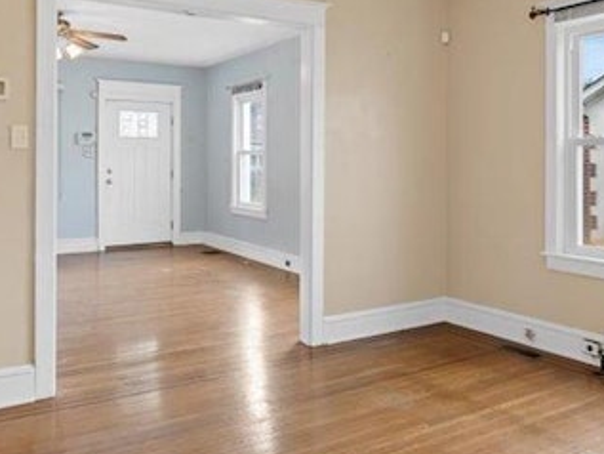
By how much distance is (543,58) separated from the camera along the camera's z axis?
4080 mm

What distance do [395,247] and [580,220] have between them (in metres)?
1.43

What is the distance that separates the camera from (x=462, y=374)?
3.90m

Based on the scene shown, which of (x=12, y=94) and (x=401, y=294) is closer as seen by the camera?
(x=12, y=94)

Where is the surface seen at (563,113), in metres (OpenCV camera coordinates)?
(1.77, -0.76, 4.04)

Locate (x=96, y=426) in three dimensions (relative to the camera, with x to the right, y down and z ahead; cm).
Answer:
(-98, 95, 340)

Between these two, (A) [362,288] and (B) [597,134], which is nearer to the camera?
(B) [597,134]

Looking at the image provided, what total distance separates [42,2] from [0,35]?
28cm

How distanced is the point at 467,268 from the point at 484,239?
0.31 meters

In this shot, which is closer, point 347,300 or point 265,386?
point 265,386

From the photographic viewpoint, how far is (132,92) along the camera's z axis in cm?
921

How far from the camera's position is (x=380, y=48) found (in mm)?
4671

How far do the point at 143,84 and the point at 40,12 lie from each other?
5.84 m

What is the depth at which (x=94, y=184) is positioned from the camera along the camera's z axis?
9.19 metres

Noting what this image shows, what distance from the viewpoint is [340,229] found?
15.3ft

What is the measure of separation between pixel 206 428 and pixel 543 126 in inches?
110

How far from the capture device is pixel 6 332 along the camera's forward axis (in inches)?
145

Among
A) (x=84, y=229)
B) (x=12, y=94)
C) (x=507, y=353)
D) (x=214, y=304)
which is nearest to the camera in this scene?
(x=12, y=94)

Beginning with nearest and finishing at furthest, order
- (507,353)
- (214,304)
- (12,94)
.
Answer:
(12,94), (507,353), (214,304)

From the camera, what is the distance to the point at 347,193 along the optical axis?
4.69 m

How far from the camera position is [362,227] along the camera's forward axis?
476 cm

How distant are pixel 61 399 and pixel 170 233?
19.9 ft

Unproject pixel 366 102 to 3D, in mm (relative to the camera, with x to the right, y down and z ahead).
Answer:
(495, -945, 4672)
